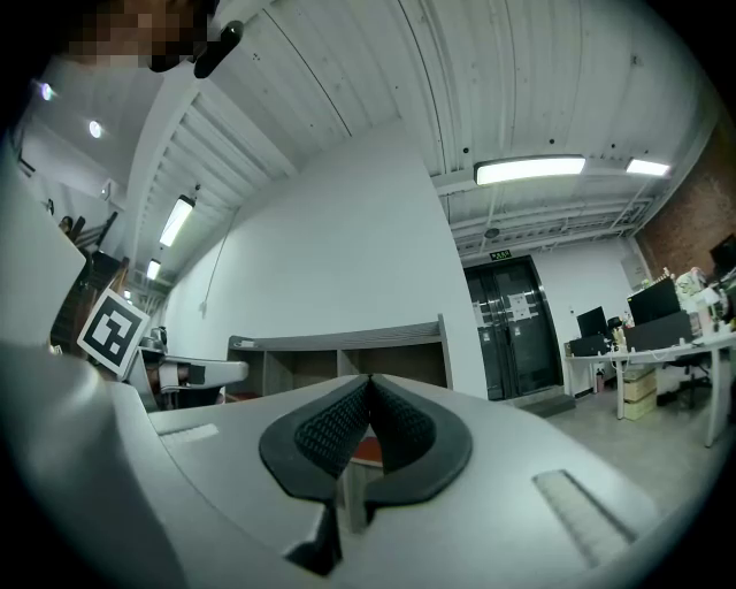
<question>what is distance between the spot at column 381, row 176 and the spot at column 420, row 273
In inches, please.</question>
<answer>23.6 in</answer>
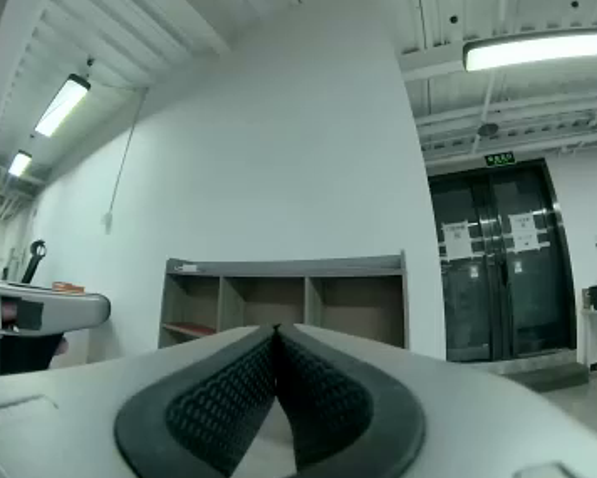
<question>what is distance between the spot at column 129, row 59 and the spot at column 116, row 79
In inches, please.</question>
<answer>12.6 in</answer>
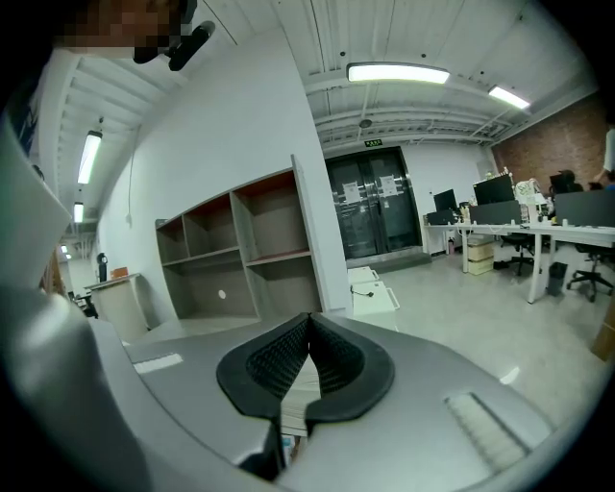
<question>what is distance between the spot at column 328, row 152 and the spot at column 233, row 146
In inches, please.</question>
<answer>110.7 in</answer>
